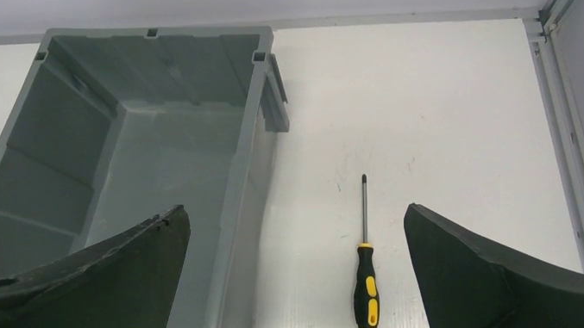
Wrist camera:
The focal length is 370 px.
[request] If the gripper moved sideways into the thin shaft, which side of the gripper, left or right, would trail behind the contact, as the camera sees it?
[reply] left
[request] In a y-up frame laid over the photo, is the y component of the offset vector from the black-and-yellow handle toward the thin shaft positive or negative?
[reply] positive
[request] Tearing strips off a print of this image starting at its top, which of the thin shaft or the black-and-yellow handle is torn away first?
[reply] the thin shaft
[request] To come at the thin shaft from its side facing away from the gripper, should you approach it from its right or left, in the camera's view?
[reply] right
